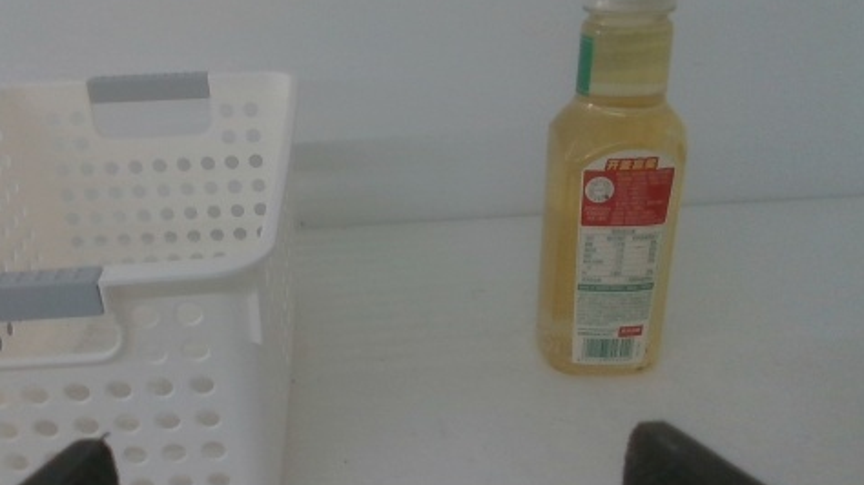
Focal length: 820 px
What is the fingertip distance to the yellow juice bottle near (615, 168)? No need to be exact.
12 inches
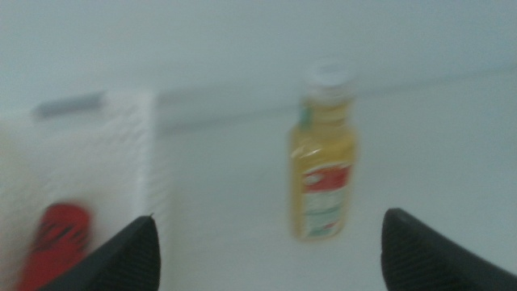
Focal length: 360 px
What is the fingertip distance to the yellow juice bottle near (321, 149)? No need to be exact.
8 inches
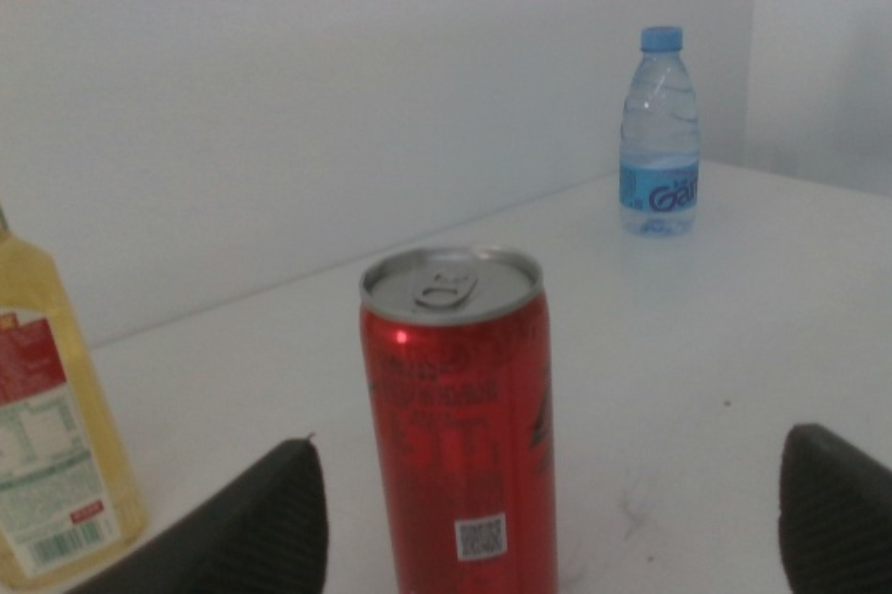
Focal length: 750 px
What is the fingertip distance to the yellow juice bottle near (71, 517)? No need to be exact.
11 inches
